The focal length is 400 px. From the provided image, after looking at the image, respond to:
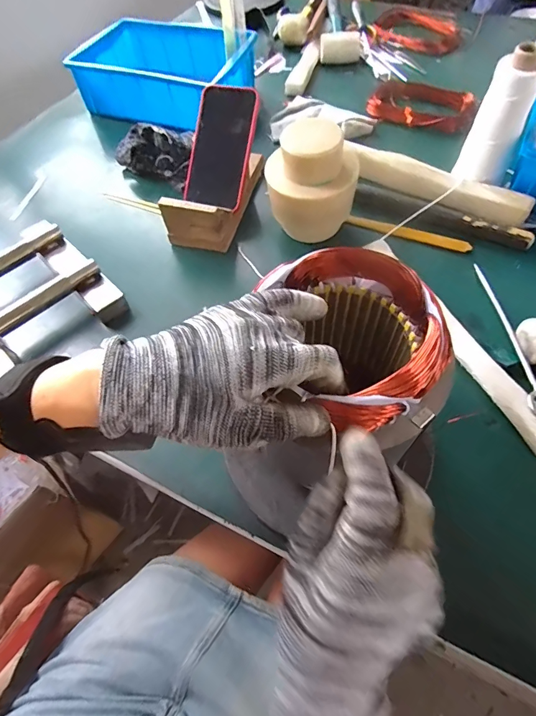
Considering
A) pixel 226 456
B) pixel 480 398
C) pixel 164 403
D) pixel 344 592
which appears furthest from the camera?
pixel 480 398

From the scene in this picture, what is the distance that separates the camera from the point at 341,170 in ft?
1.581

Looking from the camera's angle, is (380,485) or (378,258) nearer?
(380,485)

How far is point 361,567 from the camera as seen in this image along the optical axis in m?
0.180

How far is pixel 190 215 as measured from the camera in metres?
0.499

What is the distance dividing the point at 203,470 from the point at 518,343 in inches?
13.56

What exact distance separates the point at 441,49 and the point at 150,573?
1.044 metres

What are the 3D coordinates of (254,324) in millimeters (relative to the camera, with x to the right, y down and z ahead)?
(-7, -19, 224)

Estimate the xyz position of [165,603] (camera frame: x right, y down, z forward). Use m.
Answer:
(-0.123, 0.293, 0.480)

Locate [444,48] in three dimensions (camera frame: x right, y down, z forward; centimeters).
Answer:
(34.4, -60.1, 77.9)

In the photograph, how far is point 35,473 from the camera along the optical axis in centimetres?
73.7

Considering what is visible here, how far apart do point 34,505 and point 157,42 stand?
0.885 meters

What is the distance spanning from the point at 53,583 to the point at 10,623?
60 millimetres

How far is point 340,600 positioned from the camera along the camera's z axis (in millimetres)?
183

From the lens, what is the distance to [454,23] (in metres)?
0.817

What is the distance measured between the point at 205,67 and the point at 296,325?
2.497 feet

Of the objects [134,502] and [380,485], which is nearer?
[380,485]

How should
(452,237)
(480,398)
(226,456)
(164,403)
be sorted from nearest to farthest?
1. (164,403)
2. (226,456)
3. (480,398)
4. (452,237)

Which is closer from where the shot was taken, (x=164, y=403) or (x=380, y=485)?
(x=380, y=485)

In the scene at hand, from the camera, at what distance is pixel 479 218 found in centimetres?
51.5

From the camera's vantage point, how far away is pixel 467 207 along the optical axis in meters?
0.517

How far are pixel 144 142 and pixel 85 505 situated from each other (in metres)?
0.877

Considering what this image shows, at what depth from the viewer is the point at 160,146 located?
1.966 ft
